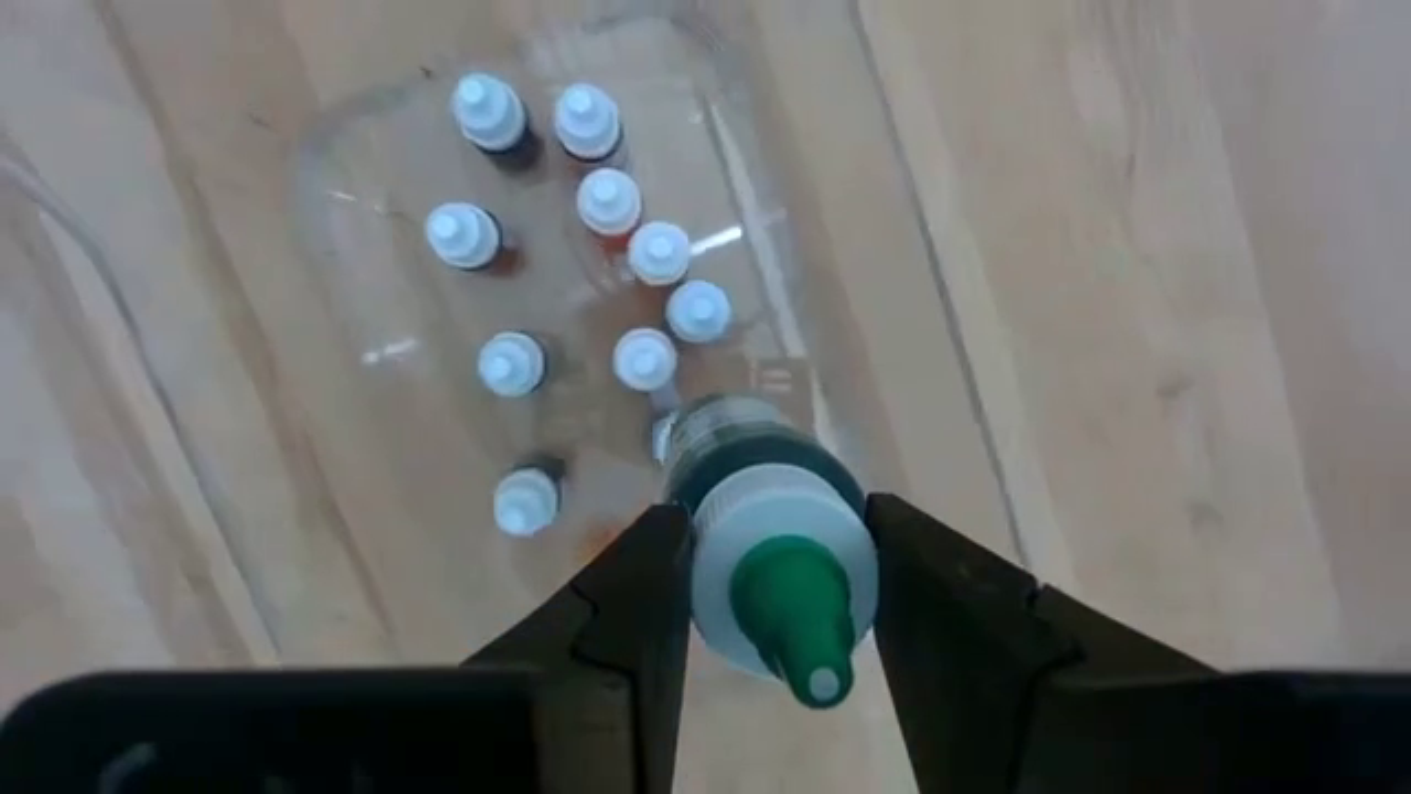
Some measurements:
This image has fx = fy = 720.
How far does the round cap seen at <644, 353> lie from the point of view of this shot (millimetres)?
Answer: 223
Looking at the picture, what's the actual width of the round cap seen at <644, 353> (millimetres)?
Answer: 19
